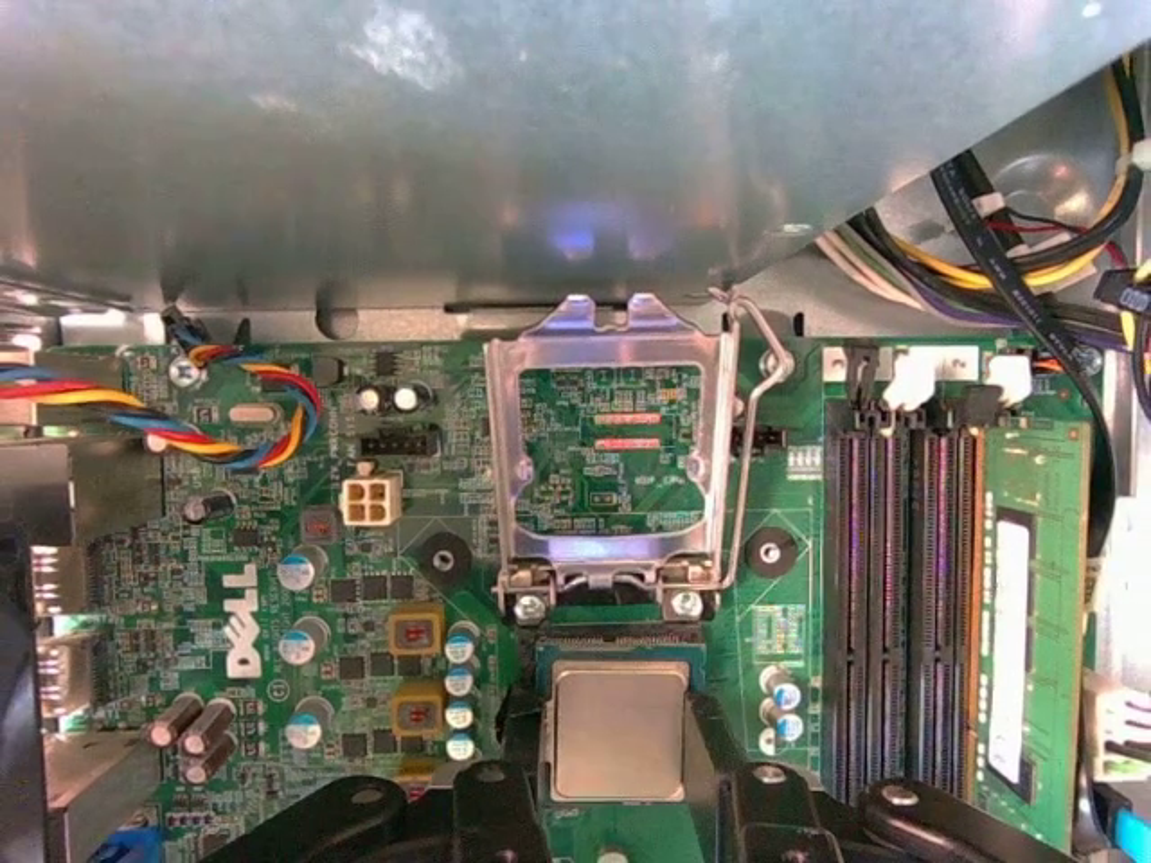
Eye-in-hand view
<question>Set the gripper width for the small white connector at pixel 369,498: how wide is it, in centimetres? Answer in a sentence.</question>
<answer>From the image, the width of the small white connector at pixel 369,498 is estimated at 1.2 cm.</answer>
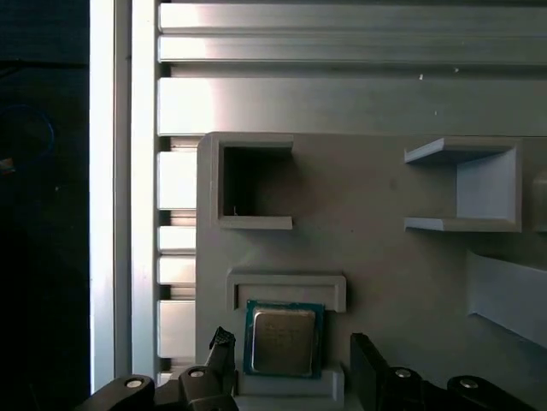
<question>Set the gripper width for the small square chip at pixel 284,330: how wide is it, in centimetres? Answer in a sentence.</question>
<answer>From the image, the width of the small square chip at pixel 284,330 is estimated at 3.6 cm.</answer>
